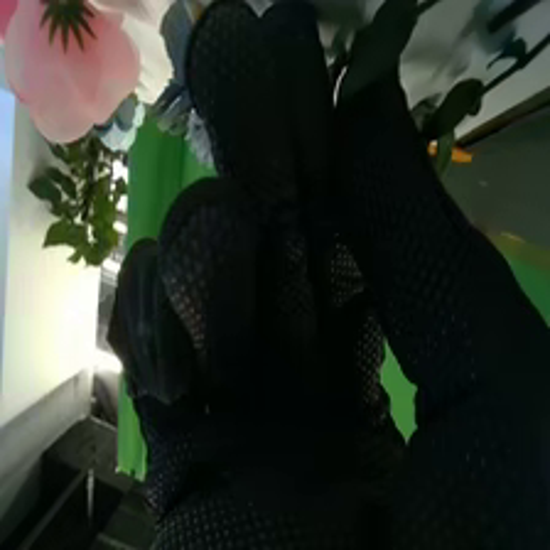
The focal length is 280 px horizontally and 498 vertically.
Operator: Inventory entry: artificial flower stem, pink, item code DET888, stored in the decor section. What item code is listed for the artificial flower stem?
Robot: DET888
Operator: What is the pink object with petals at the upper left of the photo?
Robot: A flower
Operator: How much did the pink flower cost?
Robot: The photo doesn't show a price for the flower, so I can't tell.
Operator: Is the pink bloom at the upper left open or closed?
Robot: Open
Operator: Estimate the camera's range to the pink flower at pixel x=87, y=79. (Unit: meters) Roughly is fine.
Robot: 0.1 m
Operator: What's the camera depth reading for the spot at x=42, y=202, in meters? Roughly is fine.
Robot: 2.5 m
